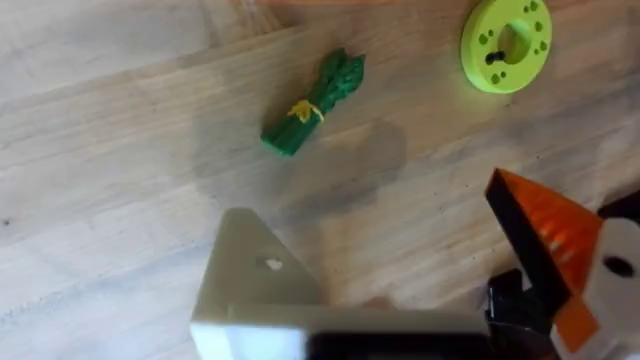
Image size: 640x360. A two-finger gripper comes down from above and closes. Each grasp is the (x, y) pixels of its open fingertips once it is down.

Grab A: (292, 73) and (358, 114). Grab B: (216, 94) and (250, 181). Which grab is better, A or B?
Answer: A

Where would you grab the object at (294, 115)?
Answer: [[298, 83], [334, 119]]

